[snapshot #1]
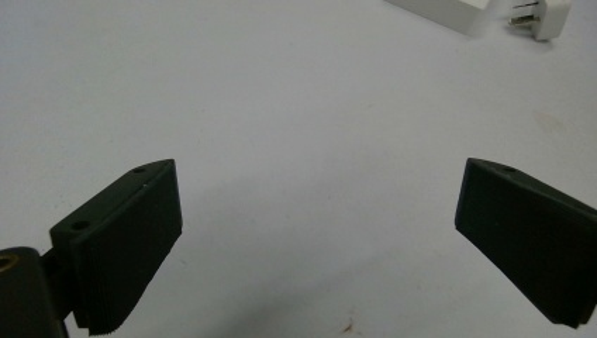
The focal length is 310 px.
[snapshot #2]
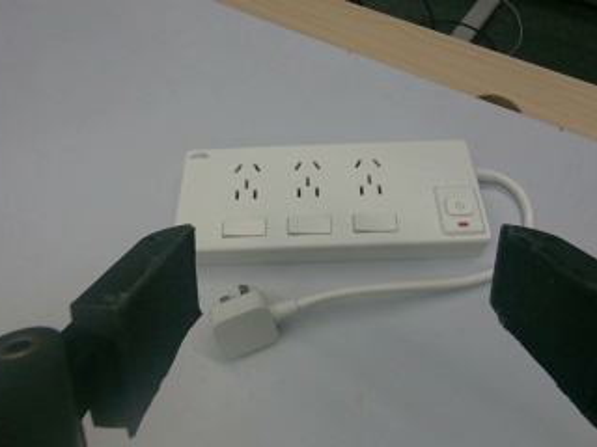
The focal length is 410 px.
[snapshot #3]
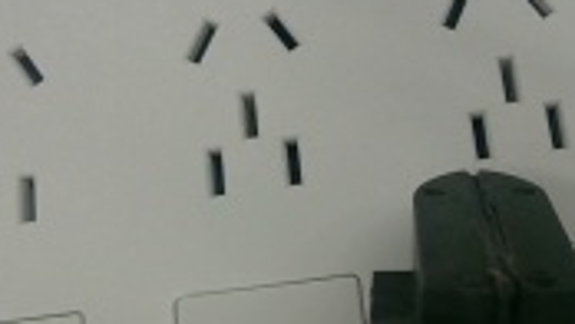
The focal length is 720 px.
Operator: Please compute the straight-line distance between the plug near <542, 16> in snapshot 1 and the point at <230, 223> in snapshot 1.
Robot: 29.6cm
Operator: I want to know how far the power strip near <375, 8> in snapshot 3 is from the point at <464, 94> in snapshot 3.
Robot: 2.2cm
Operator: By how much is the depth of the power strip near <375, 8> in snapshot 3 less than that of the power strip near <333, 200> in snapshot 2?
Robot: 15.6cm
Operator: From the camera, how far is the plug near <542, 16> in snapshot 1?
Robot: 24.8cm
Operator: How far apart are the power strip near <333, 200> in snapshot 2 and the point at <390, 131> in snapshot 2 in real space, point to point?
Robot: 10.1cm
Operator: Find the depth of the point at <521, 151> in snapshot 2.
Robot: 32.2cm
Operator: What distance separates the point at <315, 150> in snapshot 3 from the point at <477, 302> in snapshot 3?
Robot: 5.2cm
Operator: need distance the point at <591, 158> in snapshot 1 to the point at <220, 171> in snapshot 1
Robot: 23.2cm
